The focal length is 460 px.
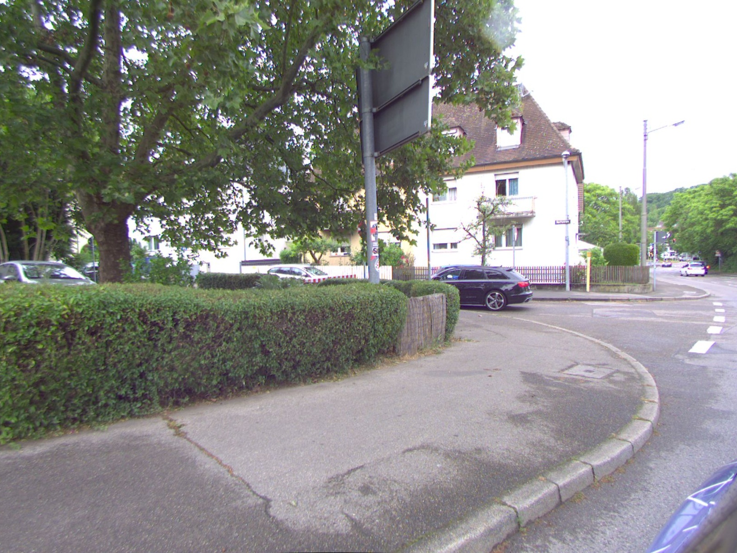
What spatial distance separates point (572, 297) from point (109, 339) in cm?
1919

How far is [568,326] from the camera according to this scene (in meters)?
11.8

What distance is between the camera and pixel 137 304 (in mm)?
3605

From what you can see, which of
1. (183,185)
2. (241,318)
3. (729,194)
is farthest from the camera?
(729,194)

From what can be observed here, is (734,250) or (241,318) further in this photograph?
(734,250)

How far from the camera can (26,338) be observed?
10.5 ft

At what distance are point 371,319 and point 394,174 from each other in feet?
18.4

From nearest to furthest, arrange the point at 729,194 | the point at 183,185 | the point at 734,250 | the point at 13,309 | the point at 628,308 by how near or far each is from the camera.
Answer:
the point at 13,309, the point at 183,185, the point at 628,308, the point at 729,194, the point at 734,250

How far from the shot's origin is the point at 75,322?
338 centimetres

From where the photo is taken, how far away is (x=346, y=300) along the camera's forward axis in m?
5.31

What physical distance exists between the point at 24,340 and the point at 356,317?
10.9 feet

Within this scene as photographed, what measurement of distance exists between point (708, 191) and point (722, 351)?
233ft

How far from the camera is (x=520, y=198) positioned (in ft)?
83.5

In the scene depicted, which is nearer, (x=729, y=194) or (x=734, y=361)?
(x=734, y=361)

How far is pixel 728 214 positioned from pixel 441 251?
48.1 meters

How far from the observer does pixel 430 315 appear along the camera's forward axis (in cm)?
748

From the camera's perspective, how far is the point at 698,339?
970 centimetres

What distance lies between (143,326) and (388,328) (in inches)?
130

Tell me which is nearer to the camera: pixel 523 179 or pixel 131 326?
pixel 131 326

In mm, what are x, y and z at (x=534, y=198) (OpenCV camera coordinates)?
(8849, -4025, 25228)

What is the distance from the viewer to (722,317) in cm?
1378

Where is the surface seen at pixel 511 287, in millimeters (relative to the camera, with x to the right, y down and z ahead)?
(4668, 341, 15379)

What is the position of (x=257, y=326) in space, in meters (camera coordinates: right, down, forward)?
(-1.10, 0.48, 4.46)
